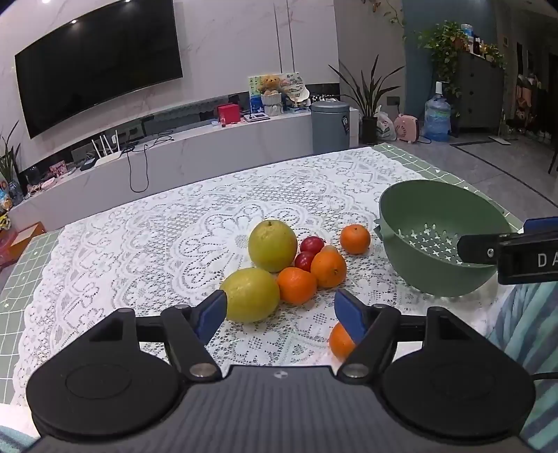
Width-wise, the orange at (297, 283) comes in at two inches.
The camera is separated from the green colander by fifteen inches.
